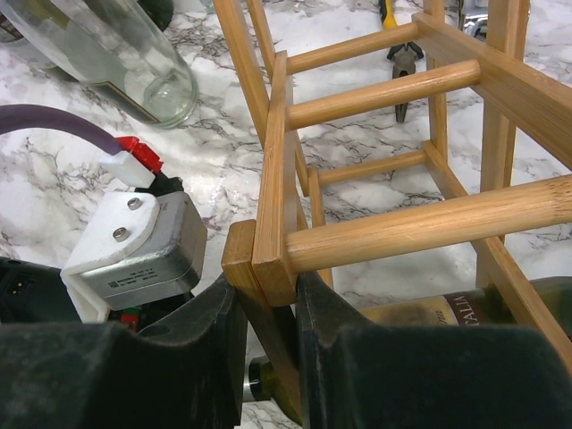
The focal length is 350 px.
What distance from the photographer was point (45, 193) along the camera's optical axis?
413 millimetres

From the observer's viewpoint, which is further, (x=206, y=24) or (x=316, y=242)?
(x=206, y=24)

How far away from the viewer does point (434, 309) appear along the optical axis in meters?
0.208

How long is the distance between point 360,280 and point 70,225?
329mm

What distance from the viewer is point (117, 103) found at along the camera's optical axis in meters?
0.325

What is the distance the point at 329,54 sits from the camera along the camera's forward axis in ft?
0.796

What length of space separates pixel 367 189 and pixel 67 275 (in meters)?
0.265

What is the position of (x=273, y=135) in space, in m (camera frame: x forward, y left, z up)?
(0.166, 0.007, 0.039)

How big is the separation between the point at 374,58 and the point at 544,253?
241 mm

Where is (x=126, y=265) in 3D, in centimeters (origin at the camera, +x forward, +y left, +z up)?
(12.8, 6.0, -1.8)

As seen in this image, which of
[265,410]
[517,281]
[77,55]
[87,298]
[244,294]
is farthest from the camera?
[265,410]

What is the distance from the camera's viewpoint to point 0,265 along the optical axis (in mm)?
180

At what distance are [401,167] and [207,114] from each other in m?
0.214

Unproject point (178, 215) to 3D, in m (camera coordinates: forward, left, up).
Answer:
(0.140, 0.044, 0.001)

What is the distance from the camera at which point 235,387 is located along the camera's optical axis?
0.077 meters

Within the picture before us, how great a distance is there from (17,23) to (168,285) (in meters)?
0.231

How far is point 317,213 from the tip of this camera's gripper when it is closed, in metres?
0.152

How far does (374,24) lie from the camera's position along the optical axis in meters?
0.362

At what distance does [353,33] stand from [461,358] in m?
0.395

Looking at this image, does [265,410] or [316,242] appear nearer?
[316,242]

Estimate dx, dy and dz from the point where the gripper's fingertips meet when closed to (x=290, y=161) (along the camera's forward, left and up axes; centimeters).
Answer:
(1.6, -0.6, 4.6)

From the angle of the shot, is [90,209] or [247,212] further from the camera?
[90,209]

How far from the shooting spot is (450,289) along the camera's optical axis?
0.306 m

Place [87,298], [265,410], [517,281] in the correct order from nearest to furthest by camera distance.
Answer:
1. [87,298]
2. [517,281]
3. [265,410]

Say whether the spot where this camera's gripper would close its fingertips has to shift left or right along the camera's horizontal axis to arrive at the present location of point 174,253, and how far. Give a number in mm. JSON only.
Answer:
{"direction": "left", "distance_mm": 36}

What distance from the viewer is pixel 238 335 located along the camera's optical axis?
0.081 m

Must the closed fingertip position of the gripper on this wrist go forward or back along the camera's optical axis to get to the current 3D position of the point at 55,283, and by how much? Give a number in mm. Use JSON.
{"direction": "forward", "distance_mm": 35}
